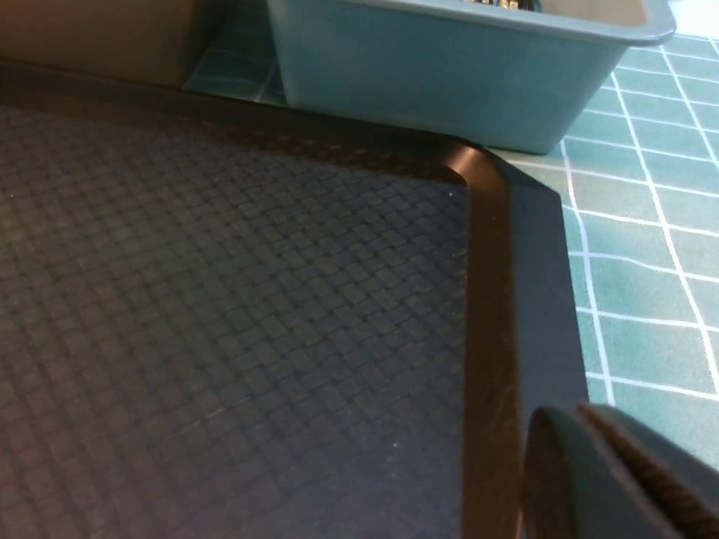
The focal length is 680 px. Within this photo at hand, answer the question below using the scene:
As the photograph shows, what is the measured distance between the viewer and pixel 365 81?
393 mm

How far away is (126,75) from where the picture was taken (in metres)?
0.415

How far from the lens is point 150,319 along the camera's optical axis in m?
0.282

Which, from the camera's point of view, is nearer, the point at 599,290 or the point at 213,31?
the point at 599,290

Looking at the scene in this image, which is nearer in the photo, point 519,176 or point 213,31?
point 519,176

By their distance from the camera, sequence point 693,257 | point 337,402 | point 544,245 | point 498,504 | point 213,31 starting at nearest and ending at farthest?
point 498,504
point 337,402
point 544,245
point 693,257
point 213,31

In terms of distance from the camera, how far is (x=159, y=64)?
1.331 feet

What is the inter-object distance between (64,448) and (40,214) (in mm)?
136

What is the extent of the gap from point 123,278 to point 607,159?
11.60 inches

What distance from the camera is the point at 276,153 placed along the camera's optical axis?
0.385 meters

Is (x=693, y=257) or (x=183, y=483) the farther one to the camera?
(x=693, y=257)

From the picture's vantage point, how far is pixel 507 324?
10.65 inches

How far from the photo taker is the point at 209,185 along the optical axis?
0.356 metres

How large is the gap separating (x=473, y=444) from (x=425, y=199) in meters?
0.156

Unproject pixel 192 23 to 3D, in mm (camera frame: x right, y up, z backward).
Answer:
(-98, 145, -400)

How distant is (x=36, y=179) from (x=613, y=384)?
0.292 meters

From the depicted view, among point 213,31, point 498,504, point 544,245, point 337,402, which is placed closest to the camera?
point 498,504

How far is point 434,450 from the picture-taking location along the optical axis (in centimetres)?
25.0

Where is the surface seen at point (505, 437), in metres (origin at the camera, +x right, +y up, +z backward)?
(0.050, -0.058, -0.235)

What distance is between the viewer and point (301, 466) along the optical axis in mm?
238

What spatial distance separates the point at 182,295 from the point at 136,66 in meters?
0.184

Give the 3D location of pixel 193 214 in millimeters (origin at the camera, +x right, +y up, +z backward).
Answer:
(-83, 28, -337)

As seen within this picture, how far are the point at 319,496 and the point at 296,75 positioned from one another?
0.256 m
